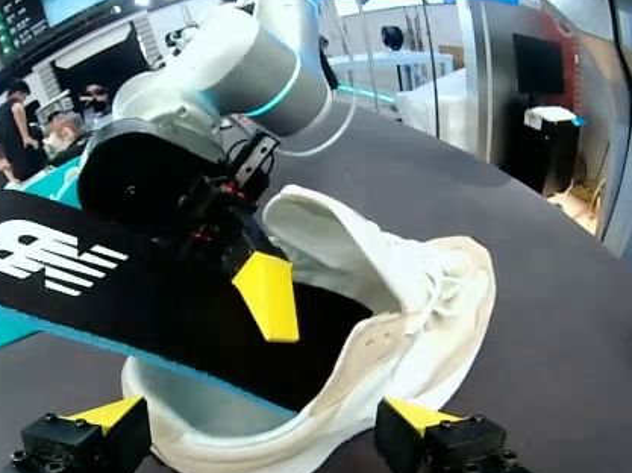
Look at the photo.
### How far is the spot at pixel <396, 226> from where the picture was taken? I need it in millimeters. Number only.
384

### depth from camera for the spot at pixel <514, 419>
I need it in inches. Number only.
6.9

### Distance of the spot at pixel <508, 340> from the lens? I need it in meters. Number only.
0.233

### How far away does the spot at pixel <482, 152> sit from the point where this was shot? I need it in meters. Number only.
1.739

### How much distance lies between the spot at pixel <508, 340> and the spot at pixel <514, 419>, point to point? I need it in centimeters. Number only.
7.3

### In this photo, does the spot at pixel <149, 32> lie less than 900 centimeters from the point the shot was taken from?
Yes.

